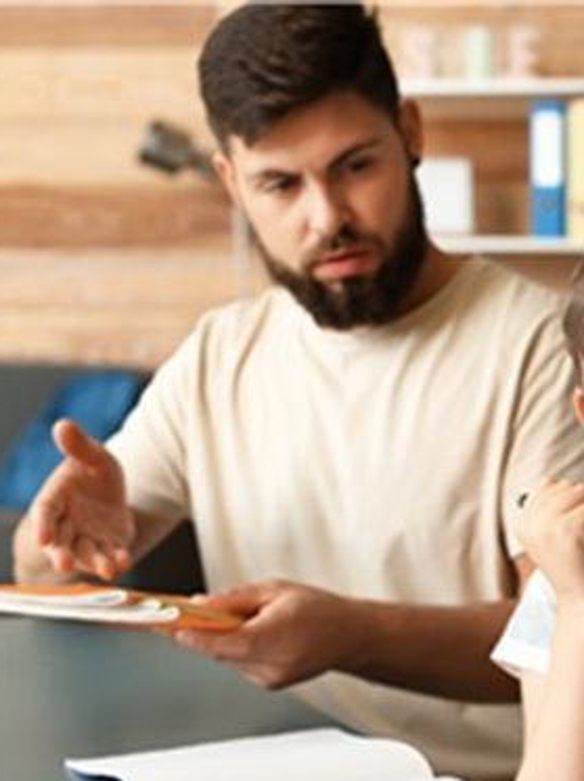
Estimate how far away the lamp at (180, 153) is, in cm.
492.2
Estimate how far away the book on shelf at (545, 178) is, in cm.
462.1
